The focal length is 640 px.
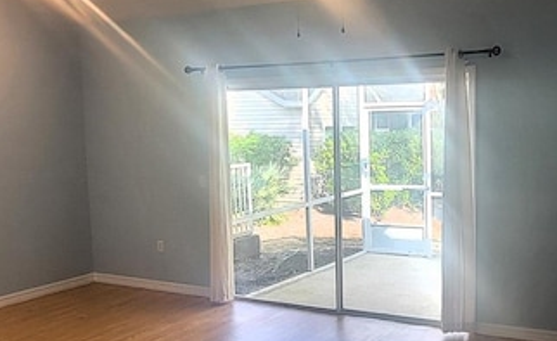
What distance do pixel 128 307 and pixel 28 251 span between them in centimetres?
120

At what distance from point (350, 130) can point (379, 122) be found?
27 centimetres

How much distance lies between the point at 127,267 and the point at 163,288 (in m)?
0.51

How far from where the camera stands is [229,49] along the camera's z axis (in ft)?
18.6

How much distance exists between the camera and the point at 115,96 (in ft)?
20.8

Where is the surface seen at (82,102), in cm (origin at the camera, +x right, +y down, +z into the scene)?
(-204, -70, 653)

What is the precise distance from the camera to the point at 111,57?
20.7 feet

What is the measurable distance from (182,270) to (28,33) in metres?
2.70

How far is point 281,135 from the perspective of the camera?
18.6ft

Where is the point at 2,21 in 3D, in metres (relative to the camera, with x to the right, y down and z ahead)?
(-2.52, -1.36, 5.73)

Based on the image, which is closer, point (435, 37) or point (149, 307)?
point (435, 37)

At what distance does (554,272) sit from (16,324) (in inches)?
166

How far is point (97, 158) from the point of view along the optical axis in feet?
21.4

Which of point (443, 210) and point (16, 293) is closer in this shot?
point (443, 210)

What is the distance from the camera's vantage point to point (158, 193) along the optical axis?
6205 mm

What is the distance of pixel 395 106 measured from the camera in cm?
510

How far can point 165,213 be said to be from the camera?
20.3 feet

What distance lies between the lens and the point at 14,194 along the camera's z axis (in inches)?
232

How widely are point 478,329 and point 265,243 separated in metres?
2.03

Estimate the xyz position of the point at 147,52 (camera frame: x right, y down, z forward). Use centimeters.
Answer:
(-126, -113, 609)

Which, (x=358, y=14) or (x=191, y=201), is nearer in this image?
(x=358, y=14)
